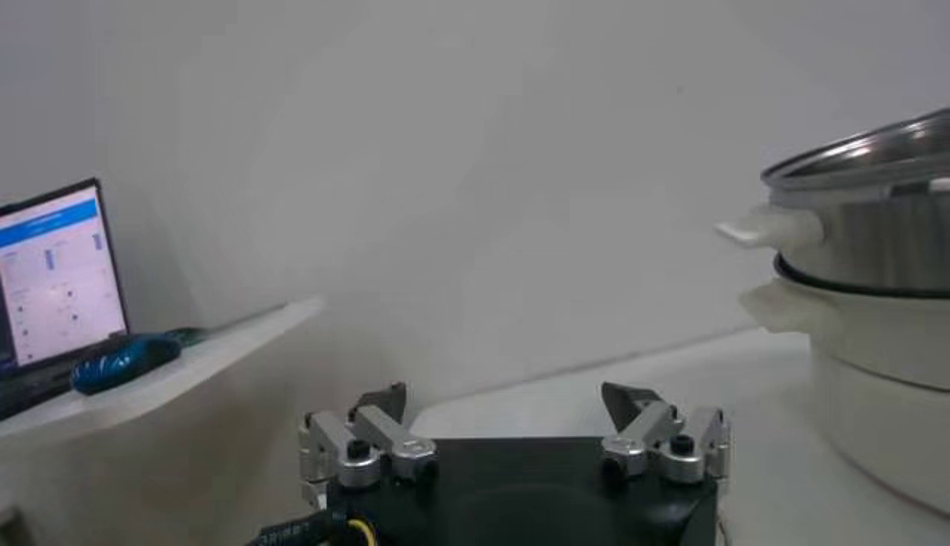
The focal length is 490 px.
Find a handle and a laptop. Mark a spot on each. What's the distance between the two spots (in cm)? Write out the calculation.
Handle: pixel (780, 227), depth: about 30.7 cm
Laptop: pixel (64, 321), depth: about 70.8 cm
Difference in the image plane: about 80.6 cm
Depth difference = 70.8 - 30.7 = 40.1 cm
Total distance = sqrt(difference in the image plane^2 + depth difference^2) = sqrt(80.6^2 + 40.1^2) = 90.0 cm
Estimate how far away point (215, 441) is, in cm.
81.2
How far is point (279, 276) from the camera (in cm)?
73.9
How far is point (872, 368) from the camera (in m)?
0.30
